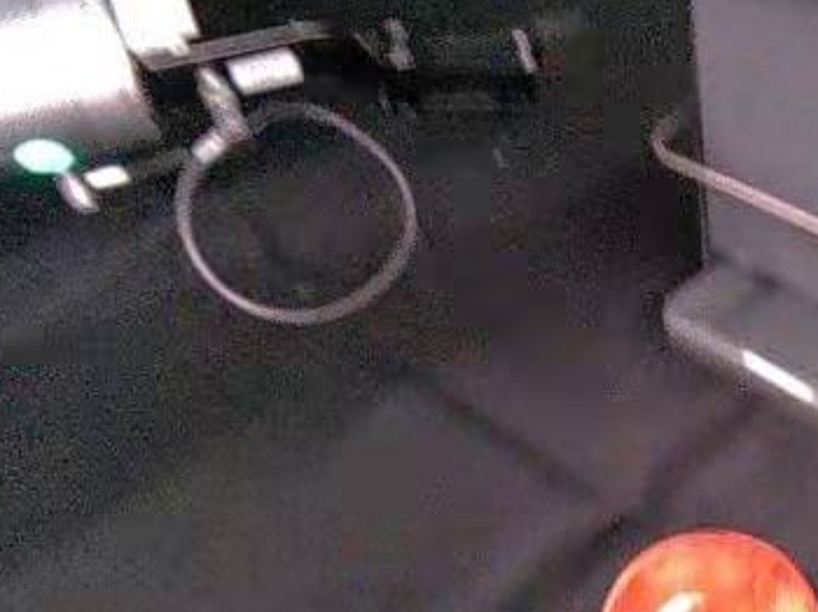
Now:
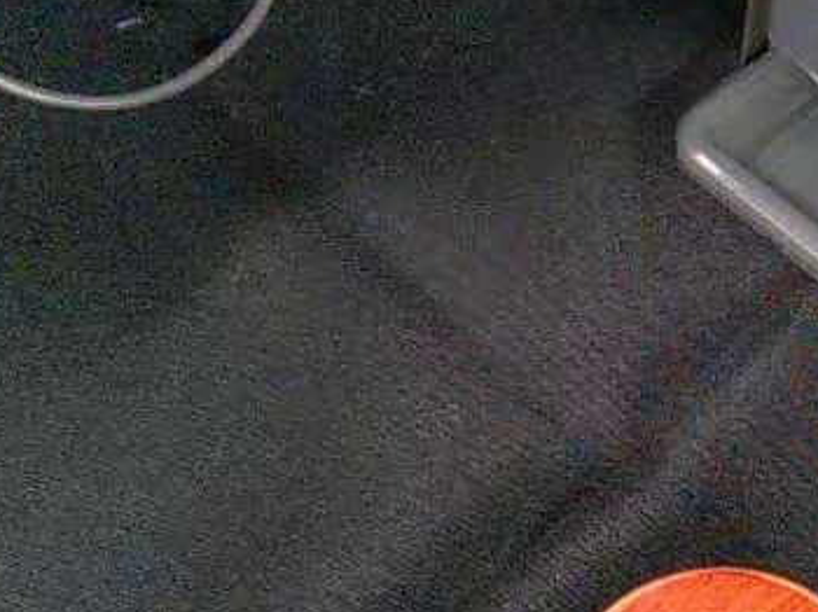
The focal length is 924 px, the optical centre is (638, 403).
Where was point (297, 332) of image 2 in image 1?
[422, 456]
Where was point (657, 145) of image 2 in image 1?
[653, 327]
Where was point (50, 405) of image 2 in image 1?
[257, 512]
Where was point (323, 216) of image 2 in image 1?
[436, 388]
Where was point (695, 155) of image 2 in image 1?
[677, 324]
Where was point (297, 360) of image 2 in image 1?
[422, 473]
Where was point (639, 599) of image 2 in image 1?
[659, 563]
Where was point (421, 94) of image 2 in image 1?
[497, 315]
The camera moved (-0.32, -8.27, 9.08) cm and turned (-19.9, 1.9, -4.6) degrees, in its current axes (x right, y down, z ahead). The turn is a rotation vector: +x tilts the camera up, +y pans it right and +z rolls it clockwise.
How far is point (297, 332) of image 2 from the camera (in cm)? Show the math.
Same point in image 1: (422, 456)
Lens distortion: small
Corrected for the turn = (422, 456) rotated by (19.9, -1.9, 4.6) degrees = (388, 106)
Parallax in y = 106 − 332 = -226 px
Pixels from centre = 106 − 403 = -297 px
Depth = (focal length × move down − pixels from centre × move ahead) ÷ parallax = (924 × (-8.27) − (-297) × 9.08) ÷ (-226) = (-7641.48 − (-2696.76)) ÷ (-226) = -4944.72 ÷ (-226) = 21.9 cm
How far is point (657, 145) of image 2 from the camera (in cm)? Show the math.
Same point in image 1: (653, 327)
Lens distortion: small
Corrected for the turn = (653, 327) rotated by (19.9, -1.9, 4.6) degrees = (642, -19)
Parallax in y = -19 − 145 = -164 px
Pixels from centre = -19 − 403 = -422 px
Depth = (focal length × move down − pixels from centre × move ahead) ÷ parallax = (924 × (-8.27) − (-422) × 9.08) ÷ (-164) = (-7641.48 − (-3831.76)) ÷ (-164) = -3809.72 ÷ (-164) = 23.2 cm
